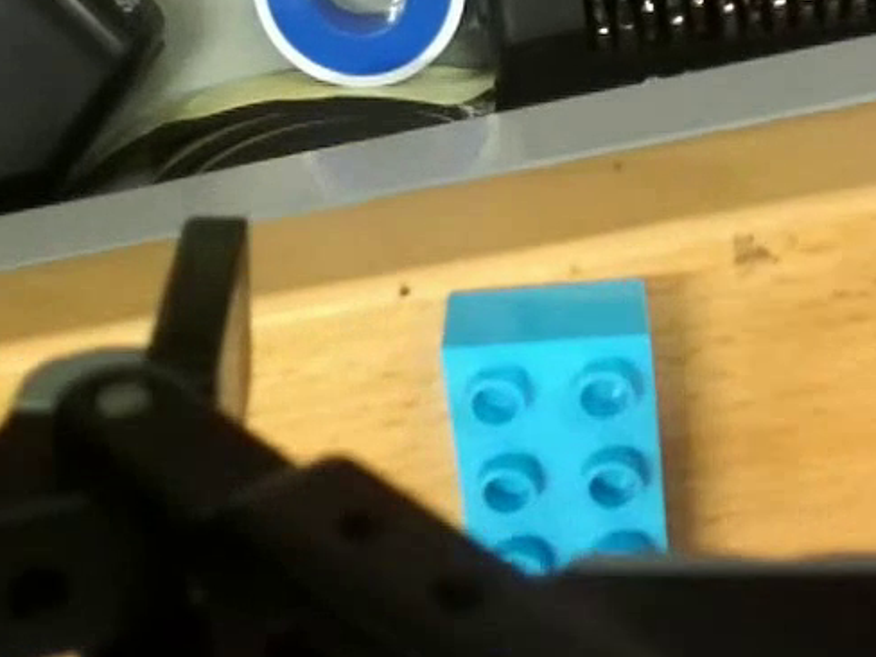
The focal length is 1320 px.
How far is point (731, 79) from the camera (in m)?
0.276
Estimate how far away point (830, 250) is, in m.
0.221
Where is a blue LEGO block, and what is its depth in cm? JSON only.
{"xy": [559, 428], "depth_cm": 21.8}
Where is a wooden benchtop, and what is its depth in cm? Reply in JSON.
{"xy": [835, 345], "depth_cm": 22.9}
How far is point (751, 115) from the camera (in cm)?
25.7
